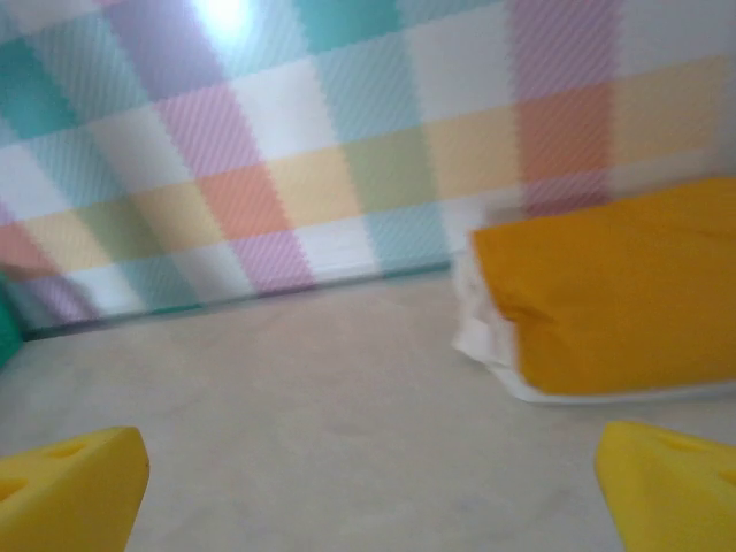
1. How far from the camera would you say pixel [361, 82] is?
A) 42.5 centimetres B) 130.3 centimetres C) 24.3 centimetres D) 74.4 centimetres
A)
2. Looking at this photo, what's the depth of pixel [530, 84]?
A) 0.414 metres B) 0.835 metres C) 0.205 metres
A)
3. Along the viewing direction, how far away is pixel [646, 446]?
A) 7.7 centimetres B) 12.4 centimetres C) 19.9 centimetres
A)
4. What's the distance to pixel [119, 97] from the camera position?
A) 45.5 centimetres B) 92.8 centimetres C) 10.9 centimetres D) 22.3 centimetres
A)
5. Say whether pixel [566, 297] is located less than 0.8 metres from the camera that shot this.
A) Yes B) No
A)
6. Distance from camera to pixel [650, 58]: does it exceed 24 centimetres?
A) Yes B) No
A)
